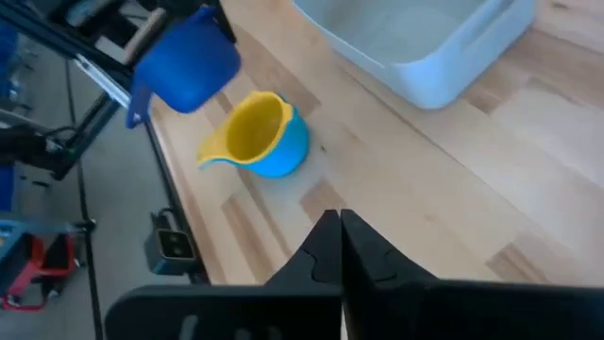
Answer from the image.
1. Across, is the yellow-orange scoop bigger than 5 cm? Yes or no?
yes
